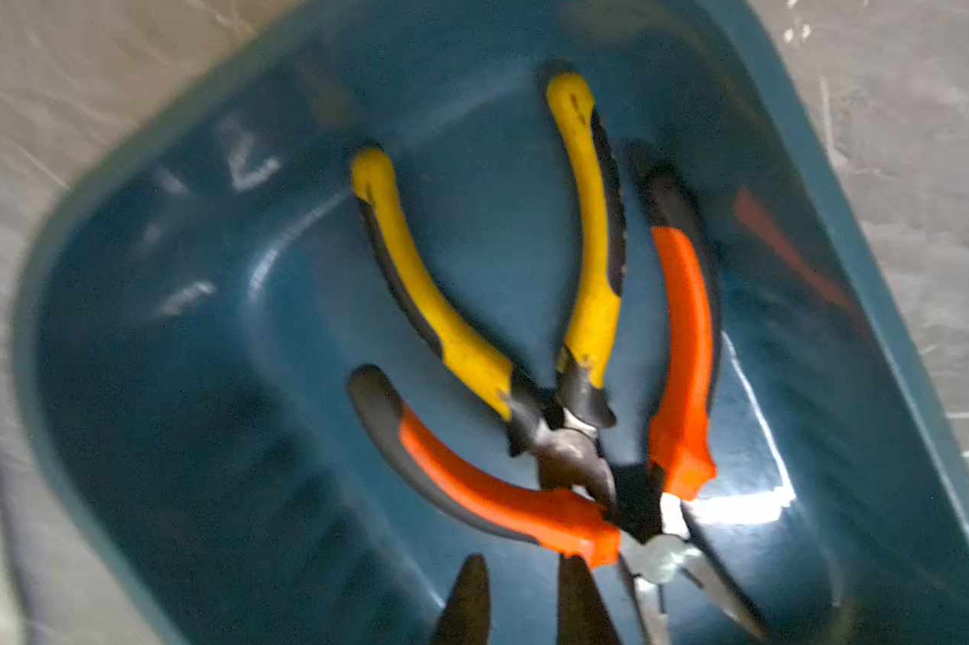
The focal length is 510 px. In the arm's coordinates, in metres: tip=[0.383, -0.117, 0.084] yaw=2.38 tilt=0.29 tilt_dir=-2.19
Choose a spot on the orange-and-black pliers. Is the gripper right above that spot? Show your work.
Orange-and-black pliers: at (565, 521)
Where the gripper would land: (525, 433)
Offset right in the image ~ 0.012 m
Offset up in the image ~ -0.019 m
Image right, in the arm's axes = (cos(yaw), sin(yaw)) = (cos(2.38), sin(2.38)) = (-0.724, 0.690)
Image up, in the arm's axes = (-sin(yaw), cos(yaw)) = (-0.690, -0.724)
Move = offset right * image right + offset up * image up = 0.012 * (-0.724, 0.690) + (-0.019) * (-0.690, -0.724) = (0.004, 0.022) m
Goal = tip + move = (0.383, -0.117) + (0.004, 0.022) = (0.387, -0.095) m
Length of the move = sqrt(0.004**2 + 0.022**2) = 0.022 m
Lined up (within 0.02 m)? 0.022 >= 0.02, so no
